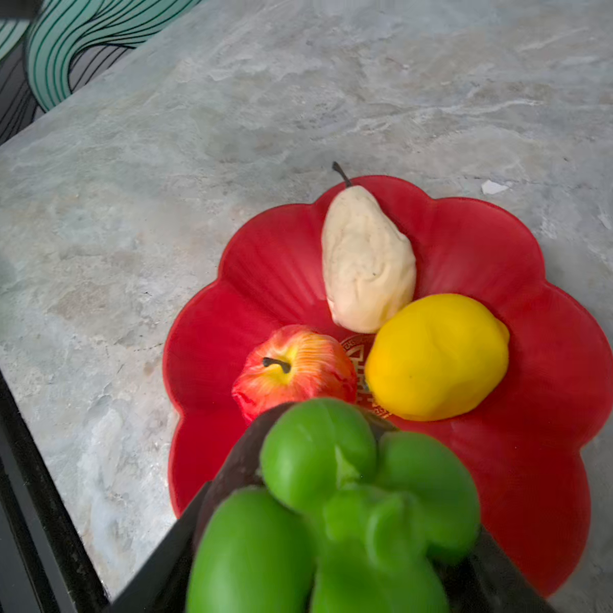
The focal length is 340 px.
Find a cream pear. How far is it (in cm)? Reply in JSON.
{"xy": [367, 266], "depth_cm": 21.1}
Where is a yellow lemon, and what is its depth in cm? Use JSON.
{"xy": [436, 355], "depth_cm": 18.4}
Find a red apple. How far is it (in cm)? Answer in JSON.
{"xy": [293, 372], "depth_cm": 18.4}
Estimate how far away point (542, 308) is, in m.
0.204
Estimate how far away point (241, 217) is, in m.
0.335
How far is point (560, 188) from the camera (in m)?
0.287
